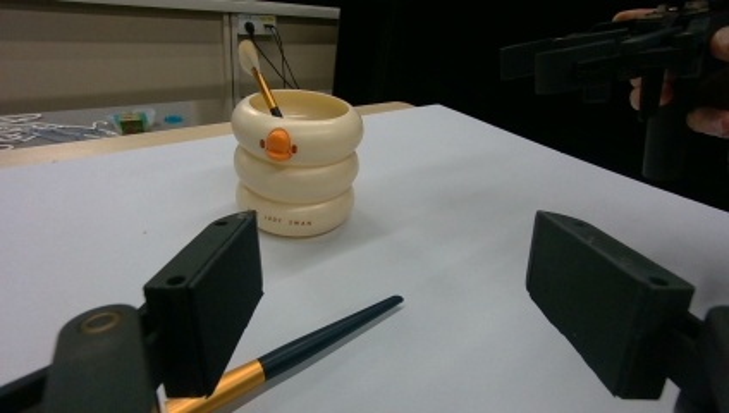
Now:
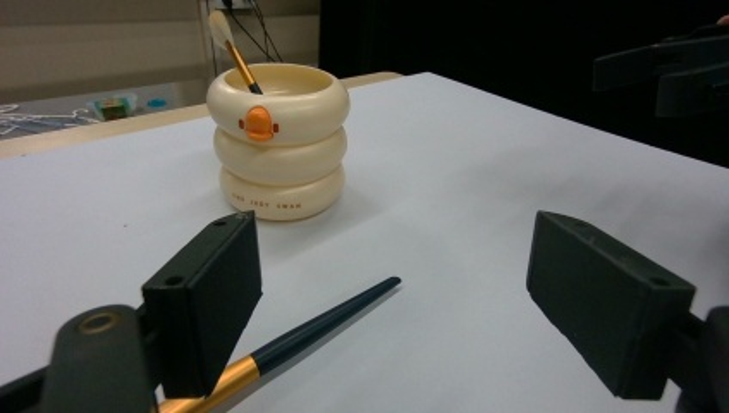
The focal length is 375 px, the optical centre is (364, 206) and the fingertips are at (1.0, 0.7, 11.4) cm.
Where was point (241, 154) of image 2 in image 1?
[259, 171]
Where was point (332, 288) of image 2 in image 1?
[337, 302]
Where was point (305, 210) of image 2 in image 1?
[315, 228]
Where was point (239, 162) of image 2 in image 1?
[257, 179]
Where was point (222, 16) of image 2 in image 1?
[251, 45]
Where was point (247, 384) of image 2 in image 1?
[252, 387]
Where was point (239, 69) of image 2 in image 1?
[263, 94]
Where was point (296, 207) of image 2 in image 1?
[307, 224]
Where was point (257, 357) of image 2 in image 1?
[263, 361]
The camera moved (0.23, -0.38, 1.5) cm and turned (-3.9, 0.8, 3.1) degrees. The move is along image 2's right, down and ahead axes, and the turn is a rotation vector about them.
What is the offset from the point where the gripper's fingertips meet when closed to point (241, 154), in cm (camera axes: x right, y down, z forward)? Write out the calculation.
In image 1: (259, 171)
Lens distortion: small
Corrected for the turn = (259, 171) rotated by (3.9, -0.8, -3.1) degrees = (250, 151)
Parallax in x = 250 - 241 = 9 px, too small to triangulate
Depth ≈ 25.7 cm
Right of the camera = (x - centre x) × depth / focal length = (241 - 364) × 25.7 / 375 = -8.4 cm
Down from the camera = (y - centre y) × depth / focal length = (154 - 206) × 25.7 / 375 = -3.6 cm
From the fingertips = (right, down, depth) - fingertips = (-8.4, -3.6, 25.7) - (1.0, 0.7, 11.4) = (-9.4, -4.3, 14.3) cm
Is that point where the fingertips would close? no
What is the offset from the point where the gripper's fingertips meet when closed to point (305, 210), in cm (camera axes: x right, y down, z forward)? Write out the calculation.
In image 1: (315, 228)
Lens distortion: small
Corrected for the turn = (315, 228) rotated by (3.9, -0.8, -3.1) degrees = (310, 205)
Parallax in x = 310 - 305 = 5 px, too small to triangulate
Depth ≈ 28.4 cm
Right of the camera = (x - centre x) × depth / focal length = (305 - 364) × 28.4 / 375 = -4.5 cm
Down from the camera = (y - centre y) × depth / focal length = (210 - 206) × 28.4 / 375 = 0.3 cm
From the fingertips = (right, down, depth) - fingertips = (-4.5, 0.3, 28.4) - (1.0, 0.7, 11.4) = (-5.5, -0.4, 17.0) cm
Is that point where the fingertips would close? no
